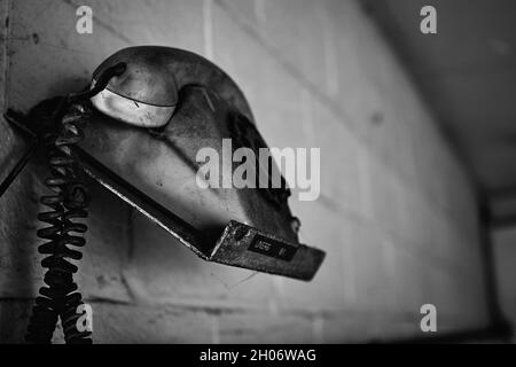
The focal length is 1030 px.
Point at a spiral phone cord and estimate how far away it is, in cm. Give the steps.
Location: (64, 220)
Endpoints: (48, 342), (106, 69)
Apparent size = √((106 - 48)² + (342 - 69)²) = 279 px
True size ≈ 24.0 cm
Depth = focal length · true size / apparent size = 1030 · 24.0 / 279 = 88.6 cm
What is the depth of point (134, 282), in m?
1.087
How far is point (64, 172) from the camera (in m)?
0.885
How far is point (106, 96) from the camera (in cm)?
89.8
